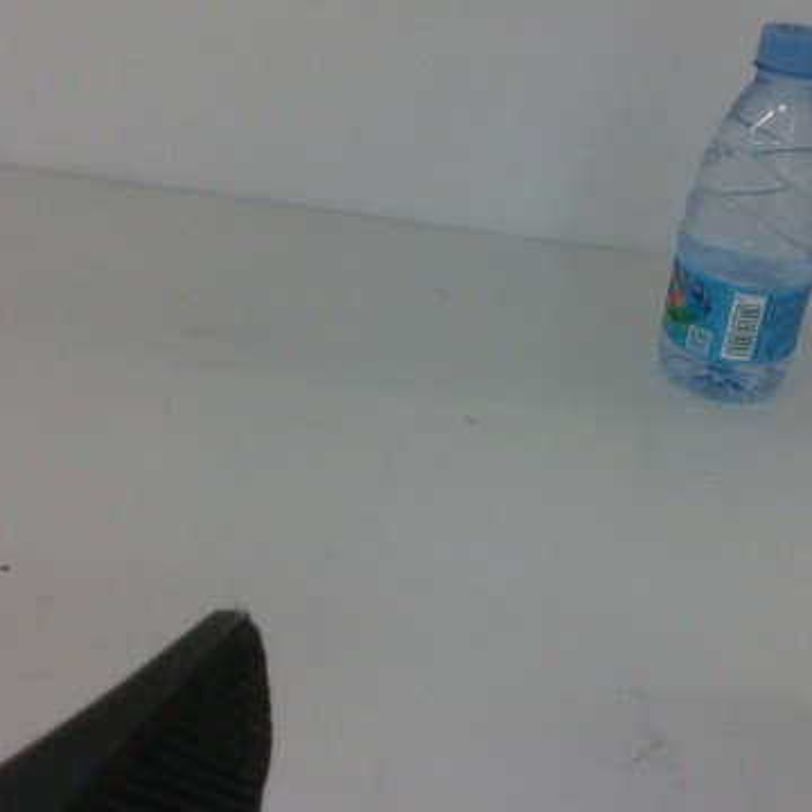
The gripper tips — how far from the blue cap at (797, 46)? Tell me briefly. The blue cap at (797, 46) sits 36.6cm from the gripper's fingertips.
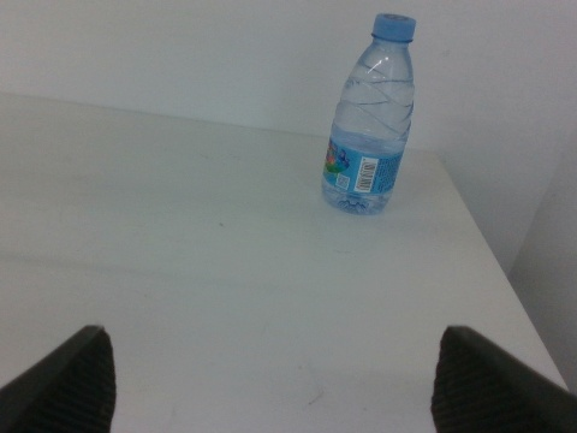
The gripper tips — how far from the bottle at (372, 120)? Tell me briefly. The bottle at (372, 120) sits 35.9cm from the gripper's fingertips.
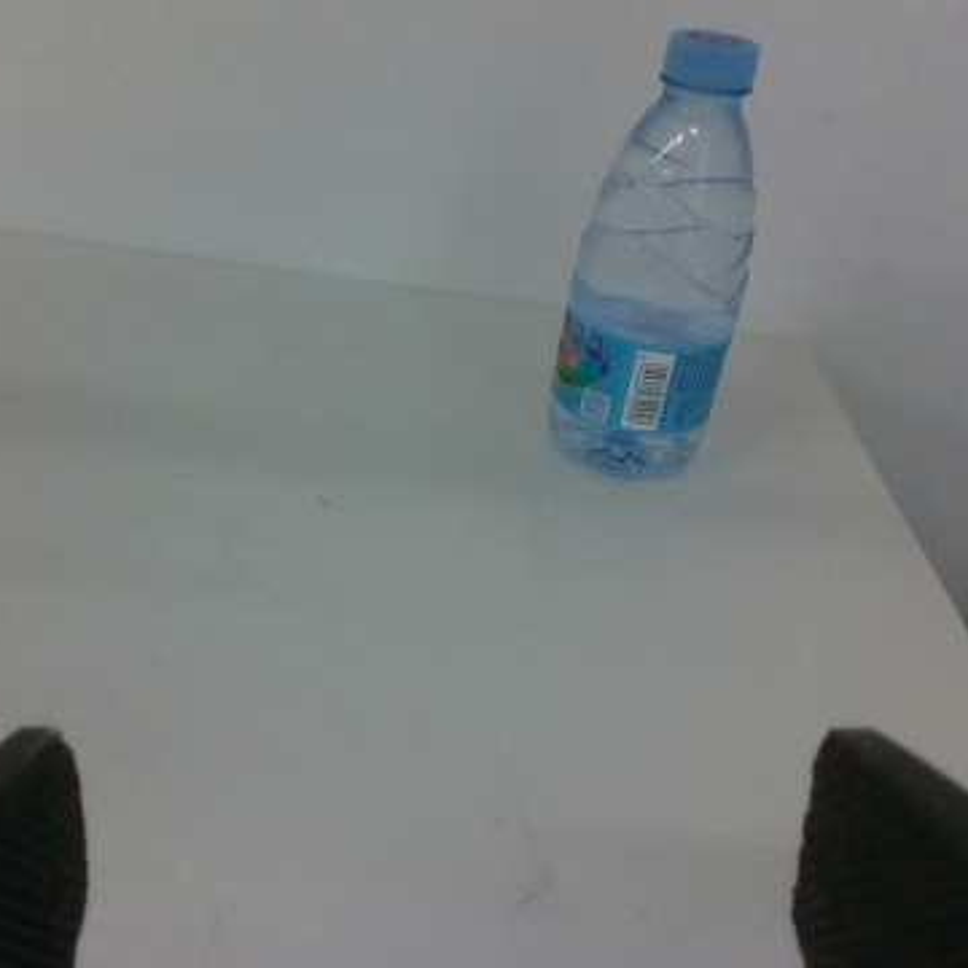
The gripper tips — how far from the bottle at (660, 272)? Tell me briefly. The bottle at (660, 272) sits 35.9cm from the gripper's fingertips.
